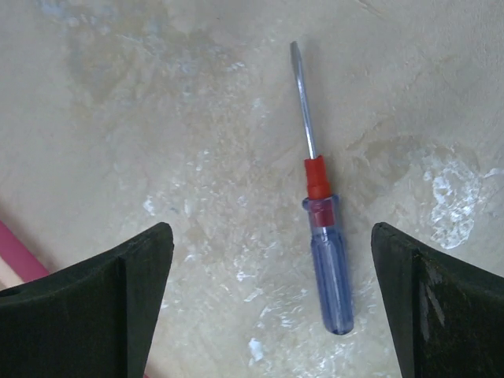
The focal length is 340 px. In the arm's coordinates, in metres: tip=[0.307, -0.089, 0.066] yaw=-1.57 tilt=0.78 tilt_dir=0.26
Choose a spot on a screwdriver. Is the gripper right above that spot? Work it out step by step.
Screwdriver: pixel (319, 204)
Going straight down, the gripper lands at: (295, 206)
Gap right in the picture ~ 0.016 m
Gap up in the picture ~ 0.004 m
Picture right, in the arm's axes = (cos(yaw), sin(yaw)) = (cos(-1.57), sin(-1.57)) = (0.001, -1.000)
Picture up, in the arm's axes = (-sin(yaw), cos(yaw)) = (1.000, 0.001)
Move = gap right * picture right + gap up * picture up = 0.016 * (0.001, -1.000) + 0.004 * (1.000, 0.001) = (0.004, -0.016) m
Goal = tip + move = (0.307, -0.089) + (0.004, -0.016) = (0.311, -0.105) m
Length of the move = sqrt(0.004**2 + (-0.016)**2) = 0.016 m
Lined up (within 0.02 m)? 0.016 < 0.02, so yes
